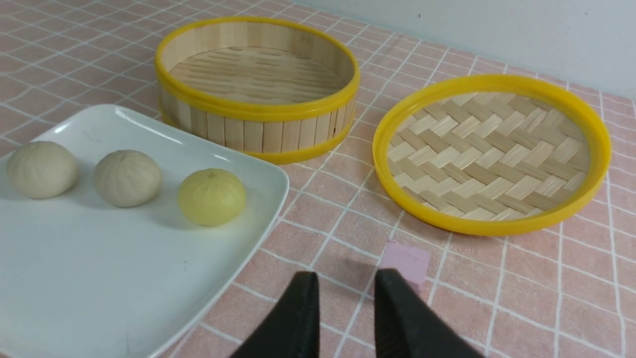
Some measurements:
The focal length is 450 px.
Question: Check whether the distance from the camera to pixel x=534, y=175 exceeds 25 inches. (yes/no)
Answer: no

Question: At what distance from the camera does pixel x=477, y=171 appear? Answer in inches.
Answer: Its depth is about 18.3 inches.

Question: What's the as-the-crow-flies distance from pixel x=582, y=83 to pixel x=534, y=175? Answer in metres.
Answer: Around 0.365 metres.

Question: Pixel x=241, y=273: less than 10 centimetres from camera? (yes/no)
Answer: no

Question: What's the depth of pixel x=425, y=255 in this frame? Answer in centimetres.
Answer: It's about 34.7 centimetres away.

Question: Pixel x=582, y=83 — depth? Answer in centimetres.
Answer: 70.8 centimetres from the camera.

